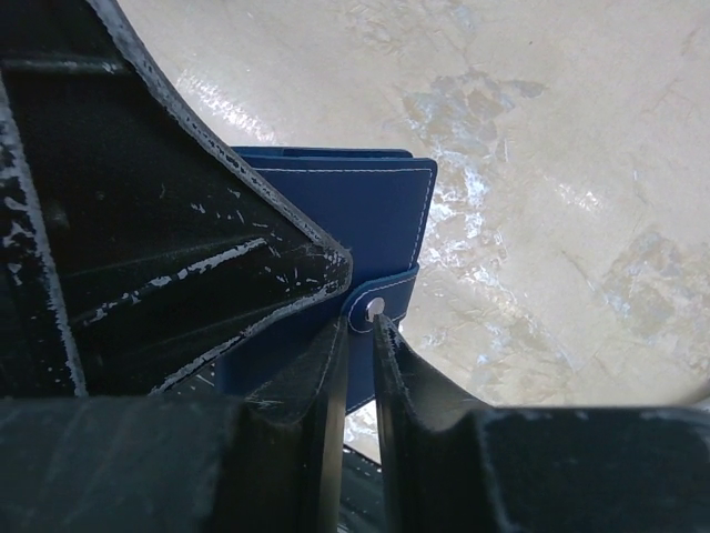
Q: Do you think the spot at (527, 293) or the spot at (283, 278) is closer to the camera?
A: The spot at (283, 278)
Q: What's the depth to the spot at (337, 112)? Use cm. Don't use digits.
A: Thirty-four centimetres
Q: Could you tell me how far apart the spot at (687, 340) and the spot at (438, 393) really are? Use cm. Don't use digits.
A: Forty centimetres
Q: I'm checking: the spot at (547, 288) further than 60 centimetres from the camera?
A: No
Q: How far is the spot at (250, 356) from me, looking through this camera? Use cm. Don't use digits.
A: Thirteen centimetres
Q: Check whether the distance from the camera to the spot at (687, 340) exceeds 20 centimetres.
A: Yes
